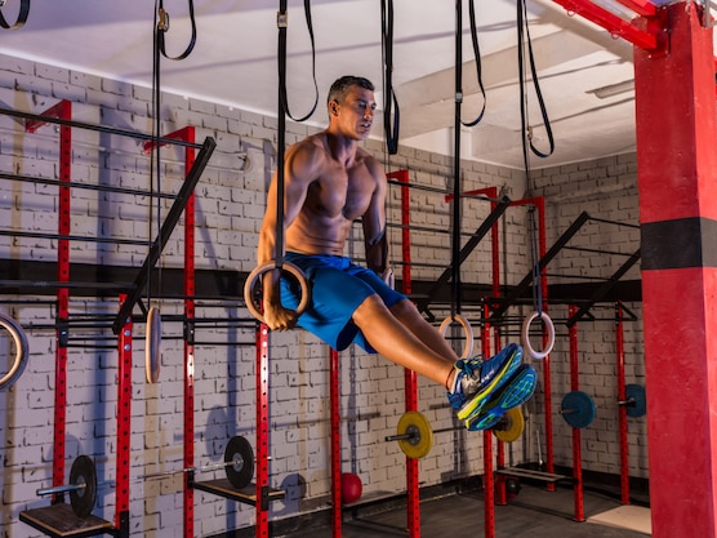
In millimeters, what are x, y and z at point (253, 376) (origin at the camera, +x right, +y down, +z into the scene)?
(-800, 815, 5540)

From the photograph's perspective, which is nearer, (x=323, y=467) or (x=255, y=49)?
(x=255, y=49)

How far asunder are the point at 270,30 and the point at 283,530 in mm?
3652

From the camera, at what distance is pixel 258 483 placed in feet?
14.0

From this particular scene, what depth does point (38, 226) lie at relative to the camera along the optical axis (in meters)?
4.58

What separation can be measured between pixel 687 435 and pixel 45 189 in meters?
3.93

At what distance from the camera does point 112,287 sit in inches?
145

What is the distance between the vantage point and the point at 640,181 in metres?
3.29

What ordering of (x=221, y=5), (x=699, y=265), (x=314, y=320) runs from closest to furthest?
(x=314, y=320)
(x=699, y=265)
(x=221, y=5)

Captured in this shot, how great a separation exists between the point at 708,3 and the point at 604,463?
207 inches

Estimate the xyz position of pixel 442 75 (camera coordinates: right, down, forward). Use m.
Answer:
(0.62, -1.41, 5.28)

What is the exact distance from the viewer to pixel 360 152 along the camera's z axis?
2.91 m

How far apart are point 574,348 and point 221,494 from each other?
3.60 metres

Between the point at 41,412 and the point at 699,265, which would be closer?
the point at 699,265

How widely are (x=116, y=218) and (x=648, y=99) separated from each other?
134 inches

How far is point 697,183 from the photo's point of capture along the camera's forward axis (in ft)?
10.2

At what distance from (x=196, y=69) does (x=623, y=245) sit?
4531 millimetres

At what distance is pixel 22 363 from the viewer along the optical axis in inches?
81.6

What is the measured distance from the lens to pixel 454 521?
19.9 ft

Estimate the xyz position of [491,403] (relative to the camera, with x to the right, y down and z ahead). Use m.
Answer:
(0.37, 0.37, 1.99)

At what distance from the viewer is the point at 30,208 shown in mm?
4568

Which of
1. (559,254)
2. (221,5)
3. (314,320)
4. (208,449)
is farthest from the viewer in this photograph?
(559,254)

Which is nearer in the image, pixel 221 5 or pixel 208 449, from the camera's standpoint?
pixel 221 5
